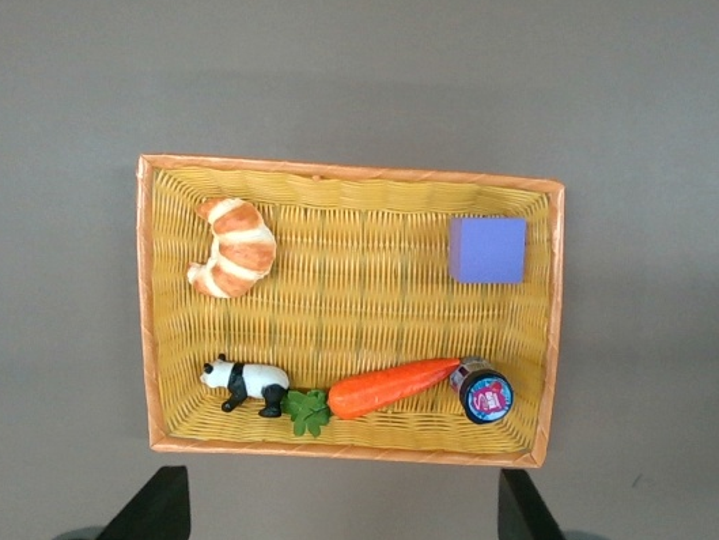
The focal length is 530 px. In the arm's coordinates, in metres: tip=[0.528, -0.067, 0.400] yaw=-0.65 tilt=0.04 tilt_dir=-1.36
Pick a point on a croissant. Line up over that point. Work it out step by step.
Croissant: at (243, 244)
Going straight down, the gripper lands at: (355, 316)
Offset right in the image ≈ -0.102 m
Offset up in the image ≈ 0.080 m
Image right, in the arm's axes = (cos(yaw), sin(yaw)) = (cos(-0.65), sin(-0.65)) = (0.796, -0.605)
Image up, in the arm's axes = (-sin(yaw), cos(yaw)) = (0.605, 0.796)
Move = offset right × image right + offset up × image up = -0.102 × (0.796, -0.605) + 0.080 × (0.605, 0.796) = (-0.033, 0.125) m
Target = tip + move = (0.528, -0.067) + (-0.033, 0.125) = (0.495, 0.058) m
Distance to move = √((-0.033)² + 0.125²) = 0.129 m
Lined up before the move (within 0.02 m)? 0.129 ≥ 0.02, so no
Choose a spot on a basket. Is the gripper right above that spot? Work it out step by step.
Basket: at (359, 295)
Going straight down, the gripper lands at: (355, 316)
Offset right in the image ≈ 0.005 m
Offset up in the image ≈ 0.021 m
Image right, in the arm's axes = (cos(yaw), sin(yaw)) = (cos(-0.65), sin(-0.65)) = (0.796, -0.605)
Image up, in the arm's axes = (-sin(yaw), cos(yaw)) = (0.605, 0.796)
Move = offset right × image right + offset up × image up = 0.005 × (0.796, -0.605) + 0.021 × (0.605, 0.796) = (0.017, 0.014) m
Target = tip + move = (0.528, -0.067) + (0.017, 0.014) = (0.545, -0.053) m
Distance to move = √(0.017² + 0.014²) = 0.022 m
Lined up (within 0.02 m)? 0.022 ≥ 0.02, so no
